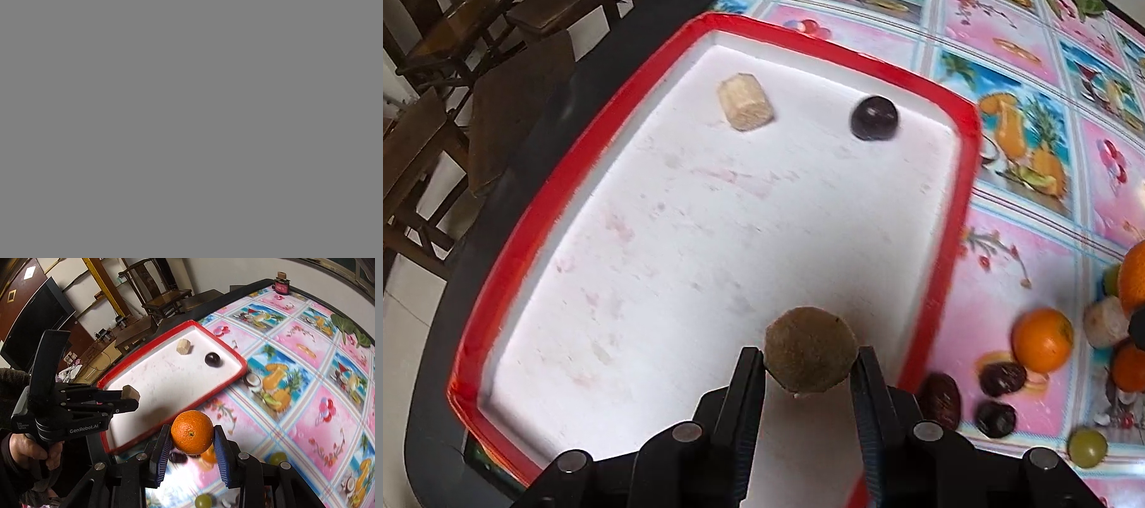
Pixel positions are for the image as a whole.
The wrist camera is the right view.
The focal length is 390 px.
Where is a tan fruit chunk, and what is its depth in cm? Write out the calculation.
Position in the image: (745, 103)
Edge pixels: (723, 113), (764, 92)
Span in the image = sqrt((764 - 723)^2 + (113 - 92)^2) = 46 px
Real span: about 2.6 cm
Distance from the camera = focal length * real span / span in the image = 390 * 2.6 / 46 = 22.0 cm
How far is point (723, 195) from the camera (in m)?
0.21
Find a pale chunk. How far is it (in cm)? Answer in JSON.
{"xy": [1104, 323], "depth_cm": 18.9}
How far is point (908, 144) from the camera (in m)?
0.24
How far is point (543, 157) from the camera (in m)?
0.21
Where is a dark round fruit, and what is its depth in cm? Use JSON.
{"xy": [873, 119], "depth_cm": 21.6}
